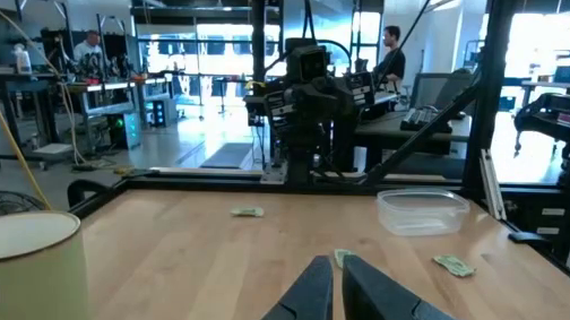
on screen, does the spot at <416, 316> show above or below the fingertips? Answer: Below.
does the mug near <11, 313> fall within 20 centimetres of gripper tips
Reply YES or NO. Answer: NO.
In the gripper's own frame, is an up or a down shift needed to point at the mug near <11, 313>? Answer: Down.
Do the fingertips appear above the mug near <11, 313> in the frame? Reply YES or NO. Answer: YES.
